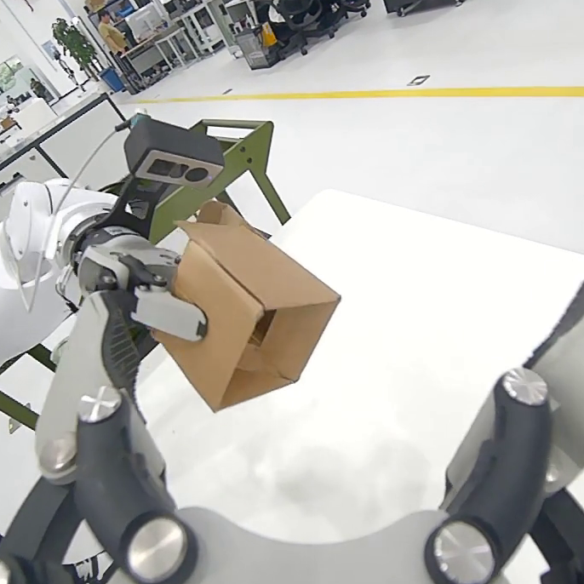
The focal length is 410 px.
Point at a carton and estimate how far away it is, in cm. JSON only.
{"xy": [260, 280], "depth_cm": 26.3}
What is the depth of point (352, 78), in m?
3.18
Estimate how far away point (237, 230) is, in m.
0.31
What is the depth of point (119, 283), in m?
0.28
